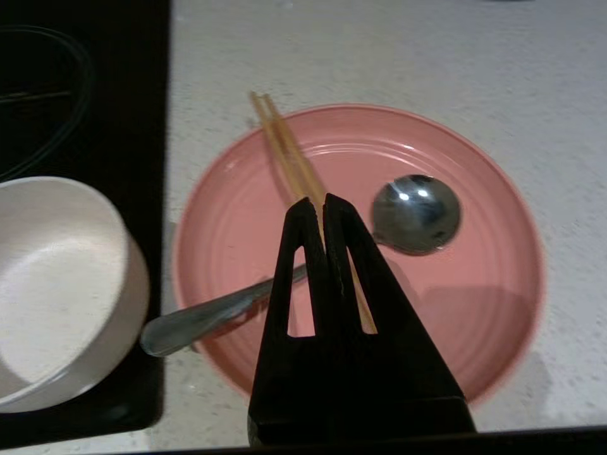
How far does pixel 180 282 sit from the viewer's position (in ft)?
0.738

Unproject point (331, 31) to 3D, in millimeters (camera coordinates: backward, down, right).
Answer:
(-368, -174, 24)

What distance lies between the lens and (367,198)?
0.875 feet

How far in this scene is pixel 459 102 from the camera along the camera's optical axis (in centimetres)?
31.9

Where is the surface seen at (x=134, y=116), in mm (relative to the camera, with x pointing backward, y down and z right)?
(-317, -86, -132)

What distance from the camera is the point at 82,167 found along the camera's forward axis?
29.5 cm

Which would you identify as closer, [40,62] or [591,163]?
[591,163]

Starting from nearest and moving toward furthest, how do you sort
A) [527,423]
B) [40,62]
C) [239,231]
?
[527,423] → [239,231] → [40,62]

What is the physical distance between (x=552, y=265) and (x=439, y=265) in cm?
7.1

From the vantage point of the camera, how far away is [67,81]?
341mm

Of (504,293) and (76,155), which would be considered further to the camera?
(76,155)

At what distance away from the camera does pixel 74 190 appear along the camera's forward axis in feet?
0.718

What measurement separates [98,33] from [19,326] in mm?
277

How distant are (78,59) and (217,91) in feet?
0.441

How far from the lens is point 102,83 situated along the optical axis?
0.339m

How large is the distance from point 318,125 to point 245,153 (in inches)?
2.14

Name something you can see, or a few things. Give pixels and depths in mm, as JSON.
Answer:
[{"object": "black cooktop", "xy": [14, 95], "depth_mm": 335}, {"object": "pink plate", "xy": [457, 316], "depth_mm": 221}, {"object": "cream bowl", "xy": [14, 285], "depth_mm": 239}, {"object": "pale countertop", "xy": [551, 95], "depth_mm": 320}, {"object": "metal spoon", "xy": [416, 214], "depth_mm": 246}]

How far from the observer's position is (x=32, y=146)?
30.6 cm
